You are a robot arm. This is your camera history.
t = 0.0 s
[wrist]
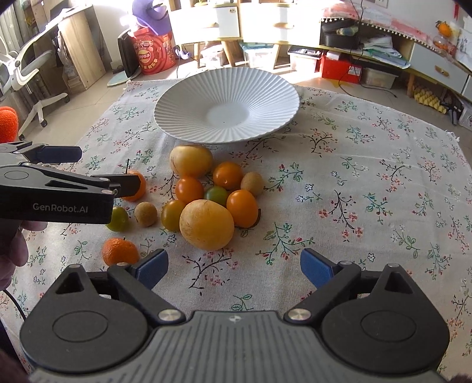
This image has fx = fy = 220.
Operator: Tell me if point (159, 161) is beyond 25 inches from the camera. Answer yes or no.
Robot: no
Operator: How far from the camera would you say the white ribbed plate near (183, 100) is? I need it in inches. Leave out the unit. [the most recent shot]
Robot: 13
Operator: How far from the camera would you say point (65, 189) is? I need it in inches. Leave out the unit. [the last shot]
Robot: 3
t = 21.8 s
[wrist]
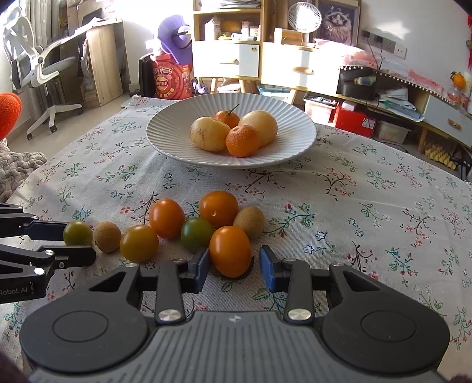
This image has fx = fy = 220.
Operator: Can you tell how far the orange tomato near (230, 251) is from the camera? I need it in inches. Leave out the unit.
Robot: 6
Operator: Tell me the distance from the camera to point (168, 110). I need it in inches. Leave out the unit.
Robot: 11
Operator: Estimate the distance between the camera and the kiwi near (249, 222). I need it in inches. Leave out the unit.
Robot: 7
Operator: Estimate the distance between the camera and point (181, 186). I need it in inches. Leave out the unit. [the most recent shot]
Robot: 9
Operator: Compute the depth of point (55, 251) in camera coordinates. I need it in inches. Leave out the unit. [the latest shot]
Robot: 5
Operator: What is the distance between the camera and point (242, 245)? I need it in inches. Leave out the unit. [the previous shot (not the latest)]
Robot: 8
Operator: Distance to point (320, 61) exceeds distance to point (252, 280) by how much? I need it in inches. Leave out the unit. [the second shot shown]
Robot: 27
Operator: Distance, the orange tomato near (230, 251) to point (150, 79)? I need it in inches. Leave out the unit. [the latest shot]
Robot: 57
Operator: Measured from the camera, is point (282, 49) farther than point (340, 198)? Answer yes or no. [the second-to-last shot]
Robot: yes
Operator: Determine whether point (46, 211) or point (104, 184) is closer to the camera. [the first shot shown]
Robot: point (46, 211)
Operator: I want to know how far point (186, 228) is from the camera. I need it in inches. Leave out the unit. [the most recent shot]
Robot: 6
